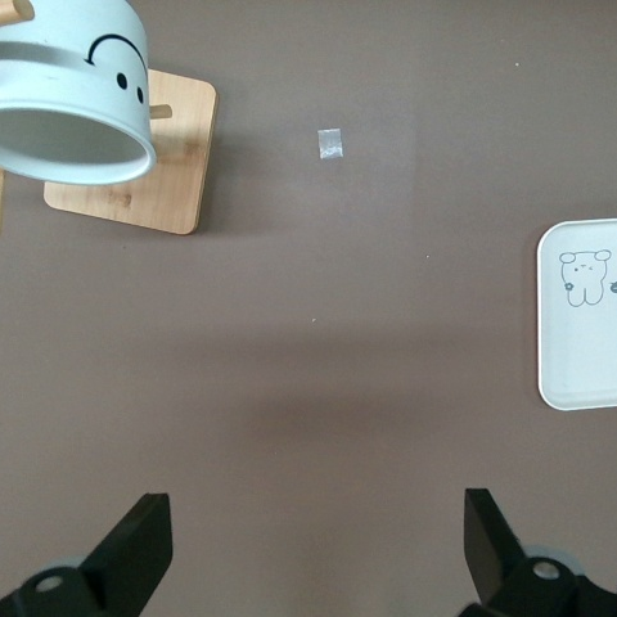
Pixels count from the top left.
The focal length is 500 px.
From the camera's view, if a tape measure were pulled out from the gripper to reach the cup, which way would it extend, right or left? Answer in JSON.
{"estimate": "left"}
Could the gripper sweep through the whole right half of the photo and hit the cup? Answer in JSON.
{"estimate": "no"}
